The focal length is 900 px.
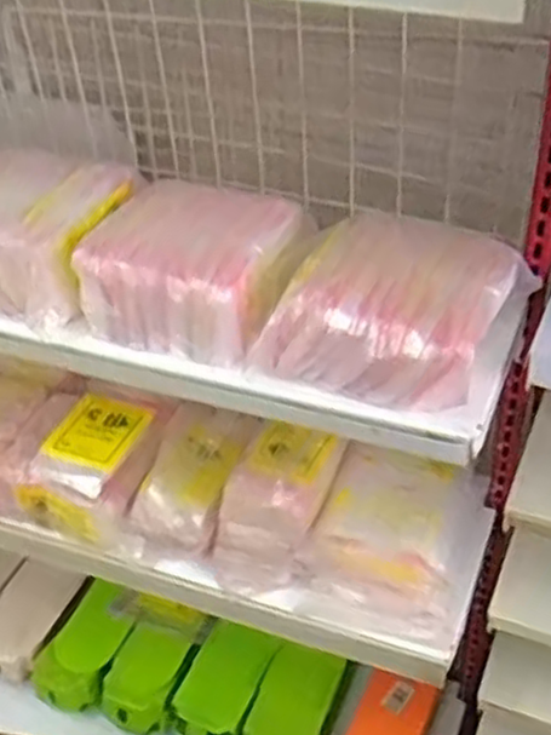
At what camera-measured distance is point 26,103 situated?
1.075 metres

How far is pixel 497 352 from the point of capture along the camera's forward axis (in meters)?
0.803

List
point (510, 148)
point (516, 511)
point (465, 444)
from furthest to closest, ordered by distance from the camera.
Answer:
1. point (510, 148)
2. point (516, 511)
3. point (465, 444)

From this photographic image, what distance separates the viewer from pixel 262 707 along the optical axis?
1364 millimetres

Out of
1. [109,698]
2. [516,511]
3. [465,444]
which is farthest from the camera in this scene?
[109,698]

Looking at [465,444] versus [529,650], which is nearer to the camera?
[465,444]

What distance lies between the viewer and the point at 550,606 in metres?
0.935

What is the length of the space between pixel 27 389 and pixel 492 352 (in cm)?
67.1

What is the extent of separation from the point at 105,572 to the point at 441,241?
0.604 metres

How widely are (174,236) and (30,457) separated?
37.9 centimetres

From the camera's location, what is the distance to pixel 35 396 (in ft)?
3.985

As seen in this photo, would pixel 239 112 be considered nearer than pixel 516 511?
No

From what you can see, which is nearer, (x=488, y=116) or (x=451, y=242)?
(x=451, y=242)

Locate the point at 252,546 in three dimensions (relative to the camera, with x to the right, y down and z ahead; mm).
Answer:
(-25, 198, 992)

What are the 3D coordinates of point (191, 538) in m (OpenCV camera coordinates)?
(-0.092, 0.189, 0.998)

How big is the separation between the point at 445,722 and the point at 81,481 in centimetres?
76.1

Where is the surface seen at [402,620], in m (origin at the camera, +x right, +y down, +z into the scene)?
(0.139, 0.277, 0.969)

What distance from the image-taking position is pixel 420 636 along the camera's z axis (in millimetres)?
963

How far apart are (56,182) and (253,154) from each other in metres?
0.229

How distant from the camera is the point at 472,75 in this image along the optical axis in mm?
952

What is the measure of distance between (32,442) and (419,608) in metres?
0.507

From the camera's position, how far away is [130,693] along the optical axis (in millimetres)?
1391

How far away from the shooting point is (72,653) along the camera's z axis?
4.751ft
